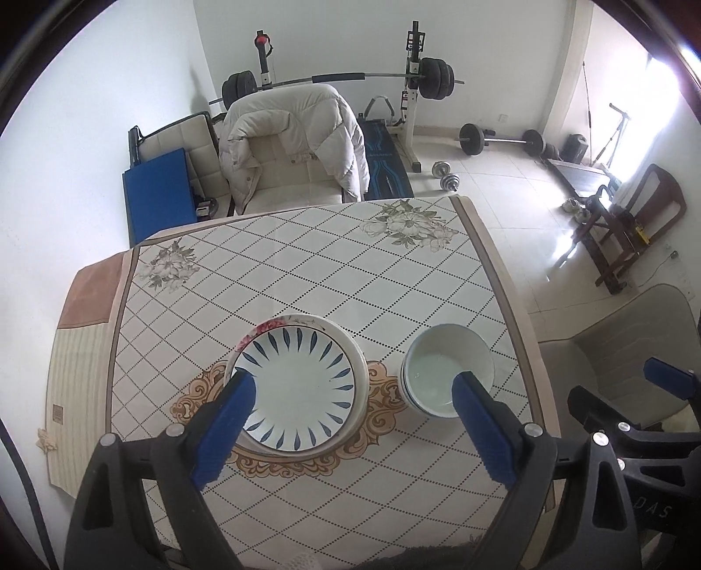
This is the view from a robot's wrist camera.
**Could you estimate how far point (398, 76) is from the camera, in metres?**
1.278

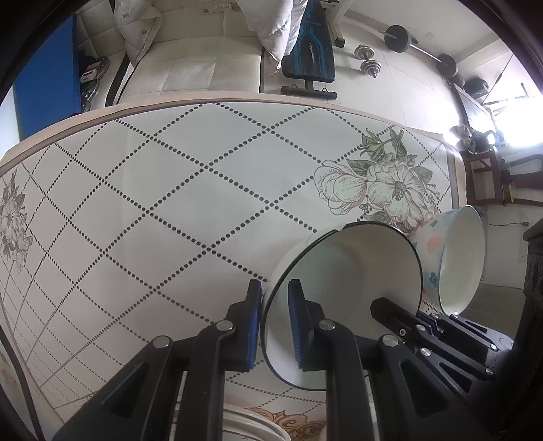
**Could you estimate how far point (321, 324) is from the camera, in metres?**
0.077

